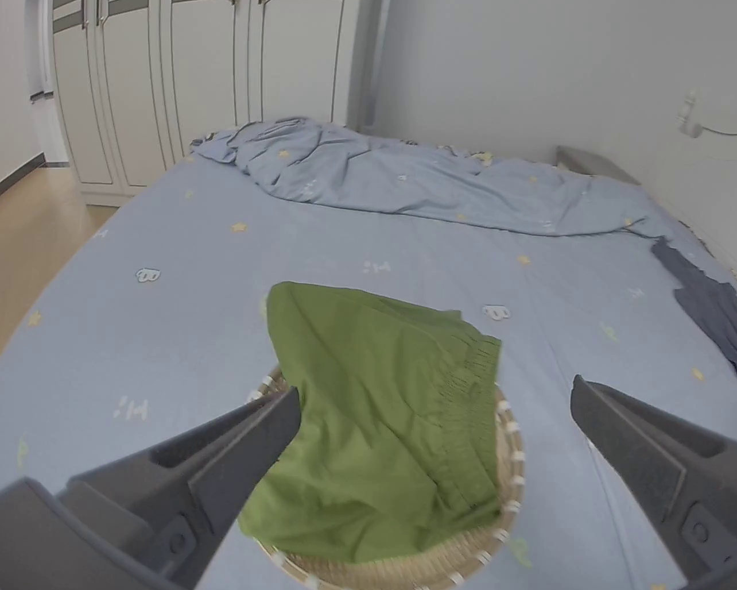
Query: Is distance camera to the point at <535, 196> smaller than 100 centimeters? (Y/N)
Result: Y
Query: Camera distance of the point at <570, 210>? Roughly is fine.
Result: It's about 69 centimeters away.
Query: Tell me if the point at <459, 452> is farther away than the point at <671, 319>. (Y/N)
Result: N
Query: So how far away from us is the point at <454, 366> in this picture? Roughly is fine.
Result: Approximately 31 centimeters.
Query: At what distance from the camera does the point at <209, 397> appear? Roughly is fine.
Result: It's about 36 centimeters away.
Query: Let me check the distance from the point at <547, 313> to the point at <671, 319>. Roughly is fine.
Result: They're about 36 centimeters apart.
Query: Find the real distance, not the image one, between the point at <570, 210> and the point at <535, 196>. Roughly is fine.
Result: Estimated: 12 centimeters.
